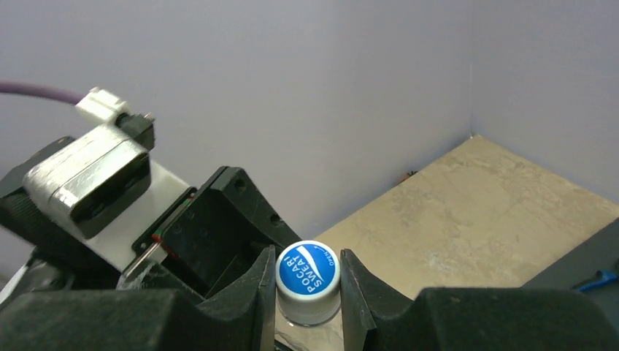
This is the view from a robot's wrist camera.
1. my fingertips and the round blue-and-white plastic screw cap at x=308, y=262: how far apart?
1.0 cm
